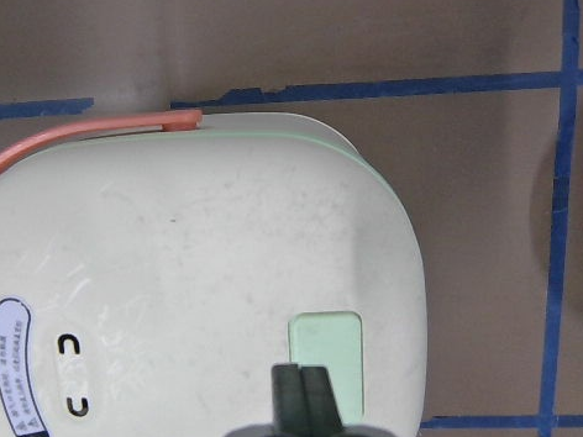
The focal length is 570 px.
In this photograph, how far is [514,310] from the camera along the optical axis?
0.396m

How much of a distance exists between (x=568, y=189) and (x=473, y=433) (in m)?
0.185

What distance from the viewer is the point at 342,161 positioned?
0.666 feet

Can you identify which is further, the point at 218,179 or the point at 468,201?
the point at 468,201

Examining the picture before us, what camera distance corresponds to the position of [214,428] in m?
0.214

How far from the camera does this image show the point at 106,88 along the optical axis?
1.190 feet

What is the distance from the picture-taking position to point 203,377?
0.683 feet

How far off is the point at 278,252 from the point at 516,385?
28.8 cm

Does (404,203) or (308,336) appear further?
(404,203)

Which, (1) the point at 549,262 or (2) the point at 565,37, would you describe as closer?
(2) the point at 565,37

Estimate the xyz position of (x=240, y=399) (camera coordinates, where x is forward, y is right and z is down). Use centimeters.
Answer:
(21.1, -1.9, 6.6)

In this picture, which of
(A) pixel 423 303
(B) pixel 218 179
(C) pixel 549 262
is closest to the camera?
(B) pixel 218 179

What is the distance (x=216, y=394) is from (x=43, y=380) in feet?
0.212

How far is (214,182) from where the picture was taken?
0.194 metres

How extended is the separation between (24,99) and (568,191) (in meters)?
0.359

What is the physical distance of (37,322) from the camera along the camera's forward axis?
20.3 cm

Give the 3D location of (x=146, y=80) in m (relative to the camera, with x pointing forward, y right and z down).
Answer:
(0.361, -0.094, -0.089)

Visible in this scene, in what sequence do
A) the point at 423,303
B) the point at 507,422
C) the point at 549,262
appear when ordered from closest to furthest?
the point at 423,303, the point at 549,262, the point at 507,422

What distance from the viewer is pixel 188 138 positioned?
0.665ft

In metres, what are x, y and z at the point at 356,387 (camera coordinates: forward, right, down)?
(0.209, 0.023, 0.060)

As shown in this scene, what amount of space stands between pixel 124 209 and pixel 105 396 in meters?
0.072

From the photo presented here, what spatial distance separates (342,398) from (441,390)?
229mm

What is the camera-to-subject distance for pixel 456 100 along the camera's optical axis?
360 millimetres
